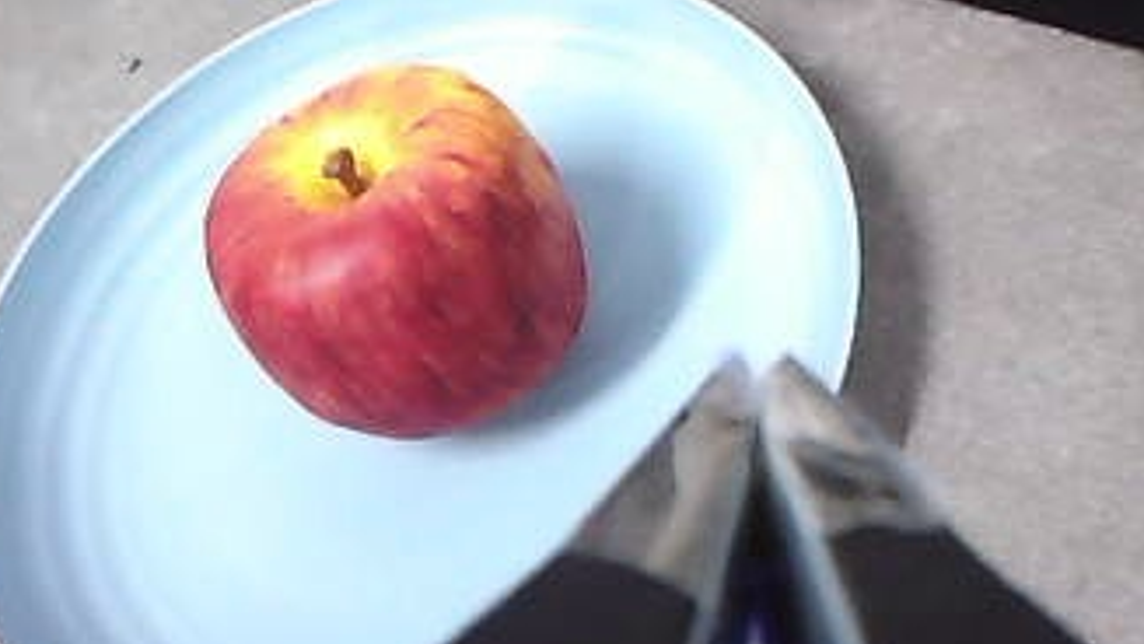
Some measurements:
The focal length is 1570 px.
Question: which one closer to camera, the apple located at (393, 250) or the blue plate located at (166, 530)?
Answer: The apple.

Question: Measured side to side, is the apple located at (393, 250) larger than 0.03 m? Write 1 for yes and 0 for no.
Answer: 1

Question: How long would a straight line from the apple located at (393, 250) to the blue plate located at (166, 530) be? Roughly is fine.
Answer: Roughly 10 cm.

